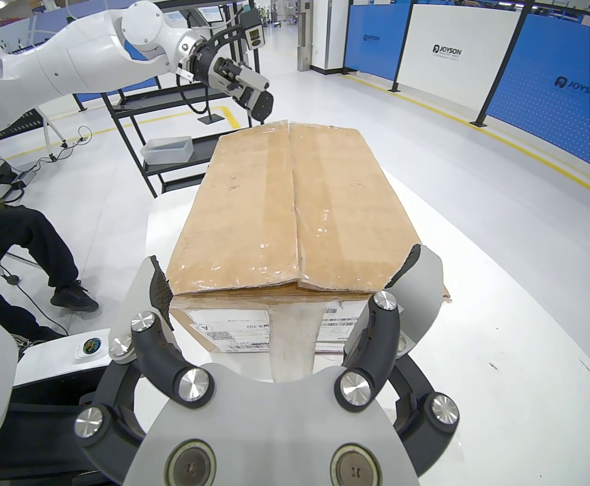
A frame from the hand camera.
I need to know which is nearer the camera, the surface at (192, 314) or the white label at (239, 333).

The surface at (192, 314) is nearer the lens.

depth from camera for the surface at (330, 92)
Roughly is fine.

Somewhere near 320 cm.

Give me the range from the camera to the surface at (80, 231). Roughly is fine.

It's roughly 147 cm from the lens.

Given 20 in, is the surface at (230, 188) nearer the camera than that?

Yep

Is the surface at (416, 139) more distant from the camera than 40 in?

Yep

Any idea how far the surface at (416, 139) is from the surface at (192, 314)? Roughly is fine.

I get 261 cm.

